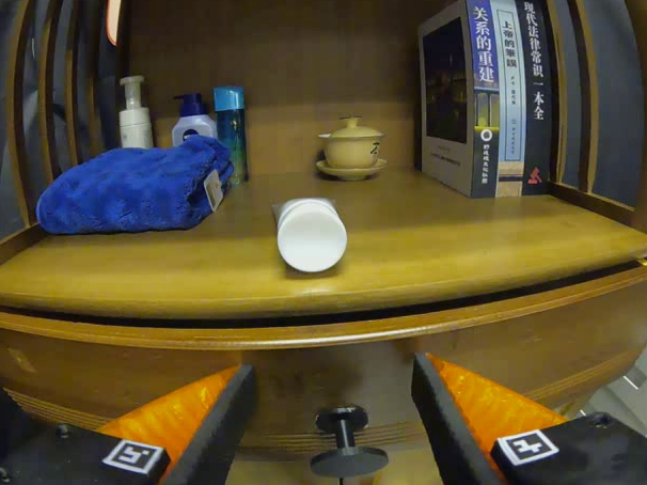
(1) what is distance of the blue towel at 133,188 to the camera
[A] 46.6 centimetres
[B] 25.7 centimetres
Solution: B
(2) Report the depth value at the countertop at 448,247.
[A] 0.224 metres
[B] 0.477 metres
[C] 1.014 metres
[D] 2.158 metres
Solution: A
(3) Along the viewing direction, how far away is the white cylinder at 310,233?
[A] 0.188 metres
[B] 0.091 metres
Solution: A
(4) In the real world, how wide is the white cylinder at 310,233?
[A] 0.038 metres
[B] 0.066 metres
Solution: A
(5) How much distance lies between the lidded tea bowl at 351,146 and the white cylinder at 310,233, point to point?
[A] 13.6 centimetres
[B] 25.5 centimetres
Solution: B
